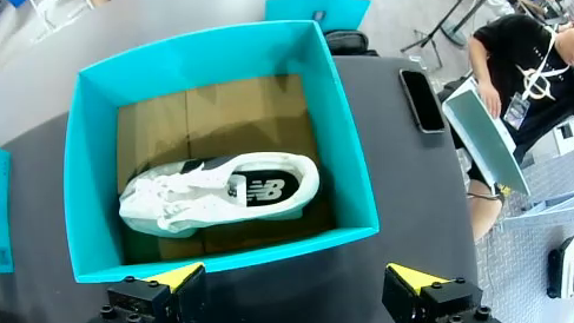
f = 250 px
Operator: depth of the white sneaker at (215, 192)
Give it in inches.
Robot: 10.9 inches
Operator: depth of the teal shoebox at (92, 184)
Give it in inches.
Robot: 10.7 inches
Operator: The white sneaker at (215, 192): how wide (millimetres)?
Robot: 79 millimetres
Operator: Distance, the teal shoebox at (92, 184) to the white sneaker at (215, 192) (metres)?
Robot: 0.204 metres
